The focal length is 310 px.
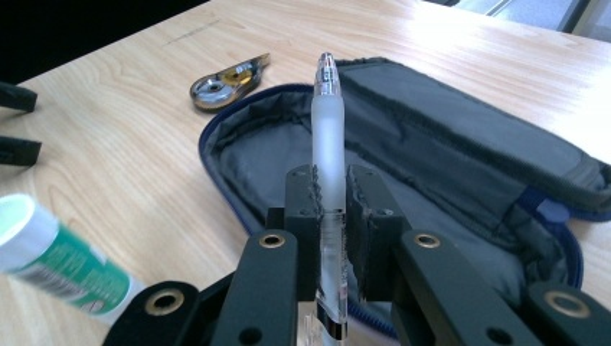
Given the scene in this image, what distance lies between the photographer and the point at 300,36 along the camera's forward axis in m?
0.386

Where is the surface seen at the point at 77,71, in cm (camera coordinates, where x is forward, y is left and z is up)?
(38.4, 28.2, 12.5)

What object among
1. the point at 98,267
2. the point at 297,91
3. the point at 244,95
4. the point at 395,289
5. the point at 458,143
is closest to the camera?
the point at 395,289

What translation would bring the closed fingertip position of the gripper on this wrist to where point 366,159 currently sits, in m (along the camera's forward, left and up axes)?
(0.115, -0.036, 0.016)

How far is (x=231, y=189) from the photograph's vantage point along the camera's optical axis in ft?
0.695

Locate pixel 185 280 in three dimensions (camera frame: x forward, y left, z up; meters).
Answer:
(0.193, 0.074, -0.067)

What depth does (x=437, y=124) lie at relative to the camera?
0.626ft

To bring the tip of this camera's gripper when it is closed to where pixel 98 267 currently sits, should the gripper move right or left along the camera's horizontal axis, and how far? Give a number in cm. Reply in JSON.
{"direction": "left", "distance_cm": 10.6}

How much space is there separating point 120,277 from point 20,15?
1.606ft

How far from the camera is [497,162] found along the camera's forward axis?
0.167m

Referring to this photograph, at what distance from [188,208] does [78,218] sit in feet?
0.278

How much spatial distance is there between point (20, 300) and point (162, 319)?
0.219 meters

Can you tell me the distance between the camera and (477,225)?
7.26 inches

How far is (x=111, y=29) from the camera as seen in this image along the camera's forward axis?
50.0cm

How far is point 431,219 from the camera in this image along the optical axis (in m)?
0.192

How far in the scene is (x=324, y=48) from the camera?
36.1cm

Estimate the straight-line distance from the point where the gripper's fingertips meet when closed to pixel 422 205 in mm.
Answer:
110

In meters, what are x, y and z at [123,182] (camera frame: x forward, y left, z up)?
(0.253, 0.148, -0.008)

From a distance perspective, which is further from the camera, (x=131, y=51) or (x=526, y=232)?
(x=131, y=51)

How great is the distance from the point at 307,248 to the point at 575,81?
33.5 cm

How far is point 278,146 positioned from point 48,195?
0.193m

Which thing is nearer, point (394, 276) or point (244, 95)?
point (394, 276)

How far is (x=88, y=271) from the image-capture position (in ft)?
0.462

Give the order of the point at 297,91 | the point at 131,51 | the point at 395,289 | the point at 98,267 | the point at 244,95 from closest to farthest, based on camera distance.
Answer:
the point at 395,289, the point at 98,267, the point at 297,91, the point at 244,95, the point at 131,51

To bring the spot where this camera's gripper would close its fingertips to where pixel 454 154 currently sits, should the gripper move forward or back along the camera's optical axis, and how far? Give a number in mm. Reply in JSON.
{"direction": "forward", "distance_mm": 68}

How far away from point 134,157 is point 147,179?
0.033 metres
